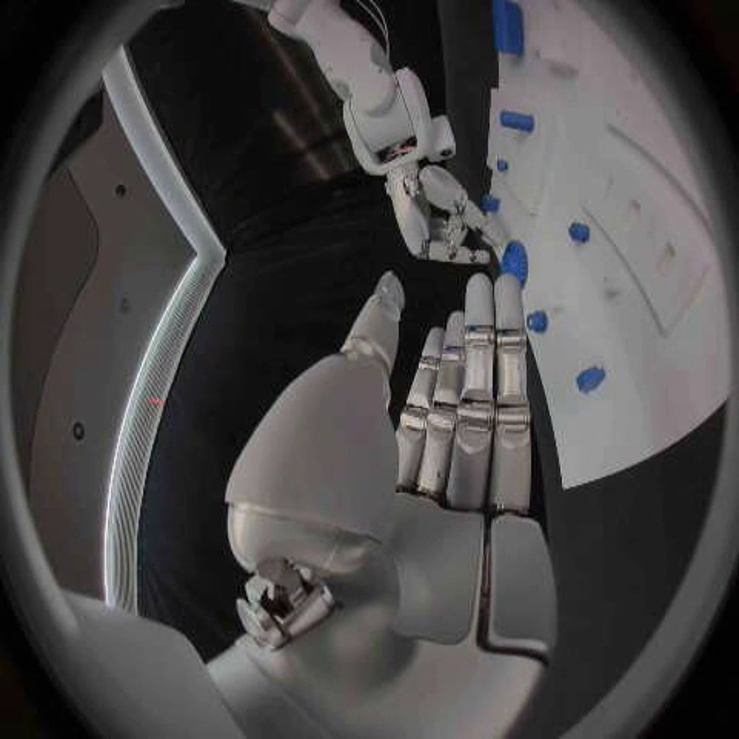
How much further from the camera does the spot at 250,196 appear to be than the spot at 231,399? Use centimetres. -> approximately 45.8 cm
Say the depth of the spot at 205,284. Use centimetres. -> approximately 116.9 cm
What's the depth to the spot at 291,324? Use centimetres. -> approximately 85.8 cm
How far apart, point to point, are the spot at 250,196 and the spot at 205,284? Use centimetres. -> approximately 61.8 cm
